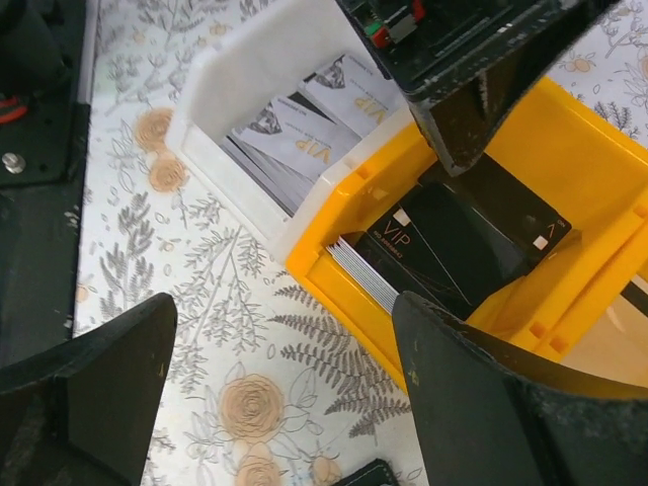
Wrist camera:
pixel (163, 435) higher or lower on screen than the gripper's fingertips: Lower.
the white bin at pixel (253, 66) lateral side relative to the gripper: Left.
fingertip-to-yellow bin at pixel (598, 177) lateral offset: Right: 18.6 centimeters.
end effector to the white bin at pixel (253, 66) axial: 21.0 centimeters.
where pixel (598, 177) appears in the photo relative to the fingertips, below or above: Above.
